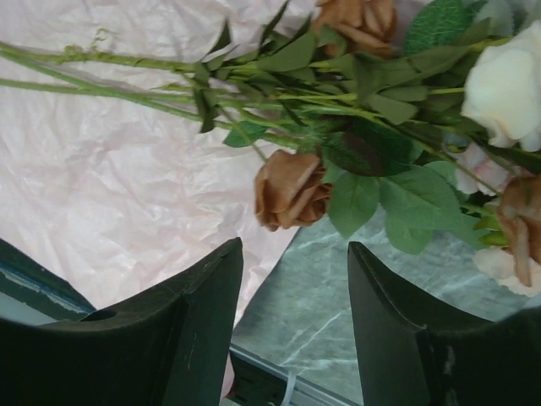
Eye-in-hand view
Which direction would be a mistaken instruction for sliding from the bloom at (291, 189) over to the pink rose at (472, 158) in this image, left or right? left
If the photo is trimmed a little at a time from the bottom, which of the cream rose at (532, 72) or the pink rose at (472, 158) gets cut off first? the pink rose
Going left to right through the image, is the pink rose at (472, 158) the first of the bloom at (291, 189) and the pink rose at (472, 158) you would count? no
